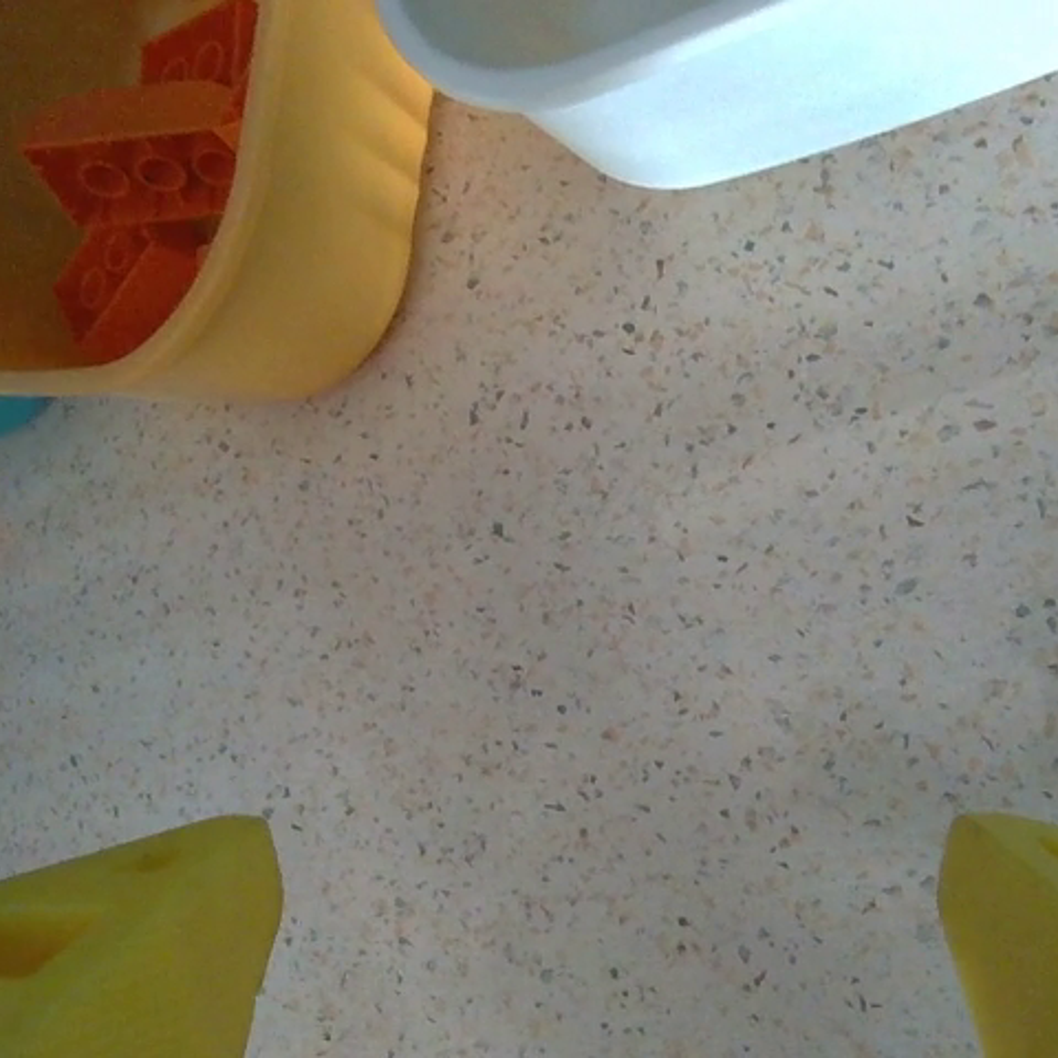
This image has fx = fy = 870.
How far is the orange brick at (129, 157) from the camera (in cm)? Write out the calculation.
Real size ≈ 3.6 cm
Edge pixels: (124, 88), (134, 222)
Apparent size = √((134 − 124)² + (222 − 88)²) = 134 px
Distance = focal length × real size ÷ apparent size = 870 × 3.6 ÷ 134 = 23.4 cm
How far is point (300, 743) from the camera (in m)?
0.243
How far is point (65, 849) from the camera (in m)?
0.291
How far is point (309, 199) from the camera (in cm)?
19.0
